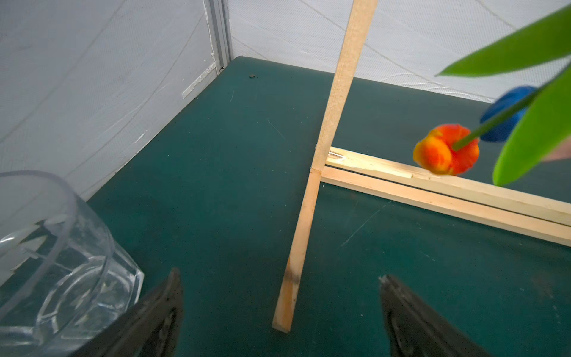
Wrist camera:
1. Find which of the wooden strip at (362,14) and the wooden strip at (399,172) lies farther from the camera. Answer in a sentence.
Between the wooden strip at (399,172) and the wooden strip at (362,14), the one that lies farther from the camera is the wooden strip at (399,172).
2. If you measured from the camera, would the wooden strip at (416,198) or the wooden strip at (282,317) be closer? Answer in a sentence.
Weighing the wooden strip at (416,198) against the wooden strip at (282,317) for camera distance, the nearer is the wooden strip at (282,317).
